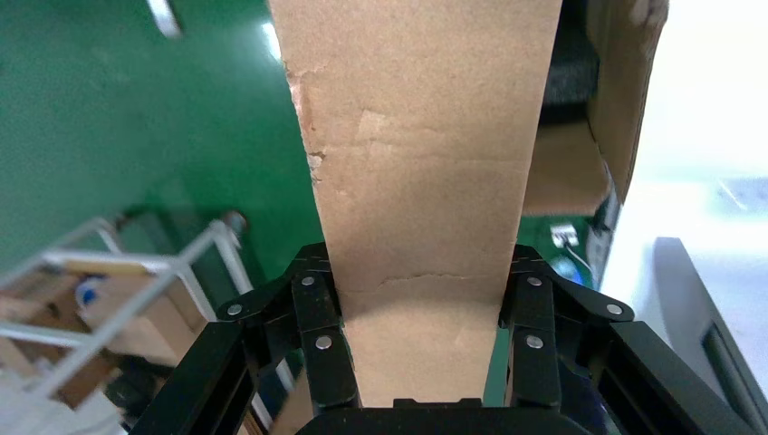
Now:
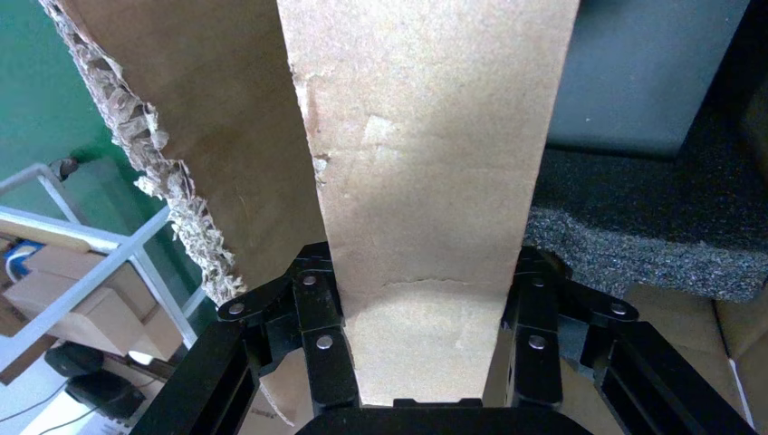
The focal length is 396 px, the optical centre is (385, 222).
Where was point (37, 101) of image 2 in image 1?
[97, 168]
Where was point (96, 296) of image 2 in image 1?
[153, 303]
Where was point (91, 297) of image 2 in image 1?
[149, 303]
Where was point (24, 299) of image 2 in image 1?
[95, 314]
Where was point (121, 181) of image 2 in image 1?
[163, 229]
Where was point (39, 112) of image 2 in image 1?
[98, 178]
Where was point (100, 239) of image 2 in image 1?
[153, 261]
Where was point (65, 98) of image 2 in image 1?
[120, 162]
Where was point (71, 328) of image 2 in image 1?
[132, 336]
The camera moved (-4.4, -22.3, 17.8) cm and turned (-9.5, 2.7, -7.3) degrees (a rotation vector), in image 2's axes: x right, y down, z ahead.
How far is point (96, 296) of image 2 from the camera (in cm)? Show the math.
In image 1: (153, 303)
Lens distortion: small
With the camera's turn undone = (153, 303) rotated by (9.5, -2.7, 7.3) degrees = (126, 206)
Parallax in y = 206 - 296 = -90 px
Pixels from centre = 206 - 222 = -16 px
Depth = (focal length * move down - pixels from centre * move ahead) / parallax = (396 * (-22.3) - (-16) * 17.8) / (-90) = (-8830.8 - (-284.8)) / (-90) = -8546 / (-90) = 95.0 cm
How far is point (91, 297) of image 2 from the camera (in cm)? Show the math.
In image 1: (149, 303)
Lens distortion: small
With the camera's turn undone = (149, 303) rotated by (9.5, -2.7, 7.3) degrees = (122, 206)
Parallax in y = 206 - 297 = -91 px
Pixels from centre = 206 - 222 = -16 px
Depth = (focal length * move down - pixels from centre * move ahead) / parallax = (396 * (-22.3) - (-16) * 17.8) / (-91) = (-8830.8 - (-284.8)) / (-91) = -8546 / (-91) = 93.9 cm
